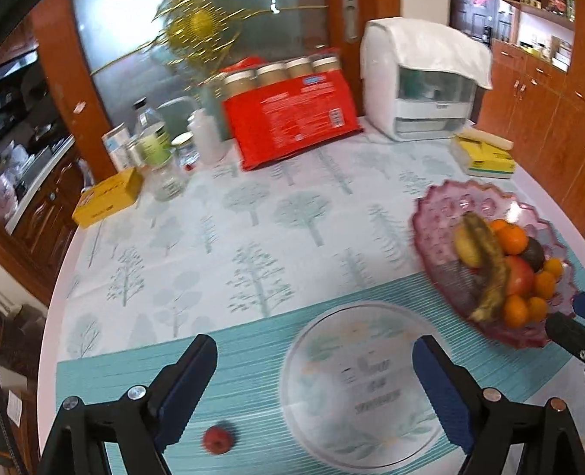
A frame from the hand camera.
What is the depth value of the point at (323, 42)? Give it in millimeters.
It's about 539 mm away.

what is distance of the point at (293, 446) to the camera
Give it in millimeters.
The camera is 208 mm from the point at (293, 446).

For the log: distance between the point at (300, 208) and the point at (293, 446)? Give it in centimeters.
About 34 cm.

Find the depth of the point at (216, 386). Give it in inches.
The depth is 10 in.

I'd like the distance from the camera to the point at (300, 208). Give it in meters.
The camera is 0.44 m from the point at (300, 208).

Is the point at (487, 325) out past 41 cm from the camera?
no

